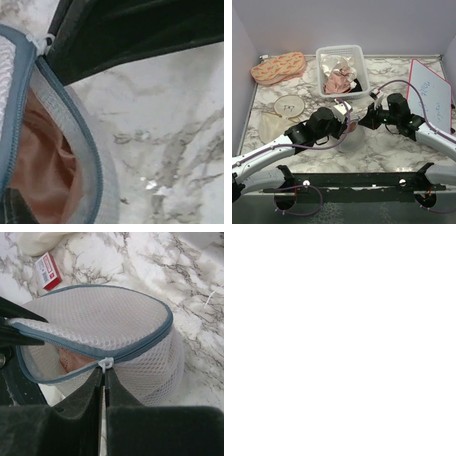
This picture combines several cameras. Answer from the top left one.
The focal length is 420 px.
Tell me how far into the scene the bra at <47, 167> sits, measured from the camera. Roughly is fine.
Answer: It's about 18 centimeters away.
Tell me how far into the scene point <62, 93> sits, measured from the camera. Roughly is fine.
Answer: It's about 17 centimeters away.
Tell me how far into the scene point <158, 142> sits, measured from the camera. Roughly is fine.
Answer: It's about 34 centimeters away.
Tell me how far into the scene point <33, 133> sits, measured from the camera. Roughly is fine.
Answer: It's about 17 centimeters away.
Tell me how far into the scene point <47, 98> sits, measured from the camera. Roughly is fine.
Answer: It's about 16 centimeters away.
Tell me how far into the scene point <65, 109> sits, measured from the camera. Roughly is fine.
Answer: It's about 17 centimeters away.
